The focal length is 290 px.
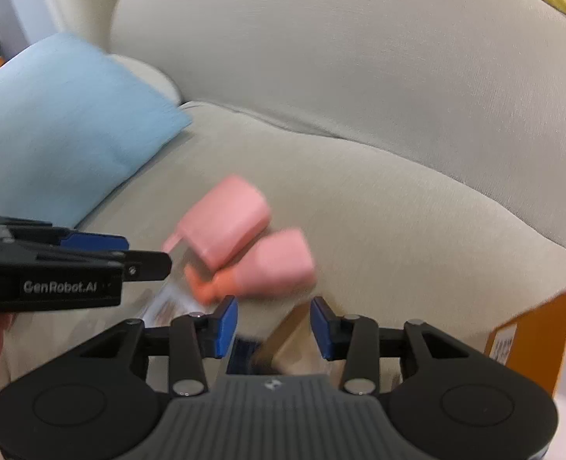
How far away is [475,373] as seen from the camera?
53 millimetres

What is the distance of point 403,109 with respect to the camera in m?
0.315

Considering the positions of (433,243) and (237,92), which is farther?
(237,92)

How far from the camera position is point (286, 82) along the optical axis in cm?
37.1

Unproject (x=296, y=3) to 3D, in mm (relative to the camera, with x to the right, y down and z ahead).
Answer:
(21, -295, 293)

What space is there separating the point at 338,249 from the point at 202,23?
1.310ft

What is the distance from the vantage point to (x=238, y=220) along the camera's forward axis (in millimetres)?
238

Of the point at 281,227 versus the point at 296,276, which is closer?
the point at 296,276

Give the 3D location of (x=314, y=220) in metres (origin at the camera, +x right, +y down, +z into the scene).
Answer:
(0.031, -0.009, 0.289)

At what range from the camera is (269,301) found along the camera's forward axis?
24.5 cm

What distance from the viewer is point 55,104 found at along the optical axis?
0.263 m

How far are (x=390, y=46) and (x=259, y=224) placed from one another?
0.261 metres

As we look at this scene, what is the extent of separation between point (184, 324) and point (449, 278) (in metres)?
0.244

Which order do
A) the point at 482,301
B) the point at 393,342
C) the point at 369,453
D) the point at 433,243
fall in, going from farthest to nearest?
the point at 433,243, the point at 482,301, the point at 393,342, the point at 369,453

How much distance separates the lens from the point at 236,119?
1.328 ft

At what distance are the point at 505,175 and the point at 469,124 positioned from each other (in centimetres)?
8.1

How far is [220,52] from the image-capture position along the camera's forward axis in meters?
0.384

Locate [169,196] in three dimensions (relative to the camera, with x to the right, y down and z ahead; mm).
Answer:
(-135, -40, 327)

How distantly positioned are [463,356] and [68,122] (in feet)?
1.364

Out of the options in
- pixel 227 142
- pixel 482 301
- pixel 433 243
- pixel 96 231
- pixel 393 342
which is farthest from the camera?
pixel 227 142

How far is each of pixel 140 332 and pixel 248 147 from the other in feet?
1.038

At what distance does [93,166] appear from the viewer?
0.984 feet

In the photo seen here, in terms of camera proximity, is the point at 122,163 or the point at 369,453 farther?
the point at 122,163
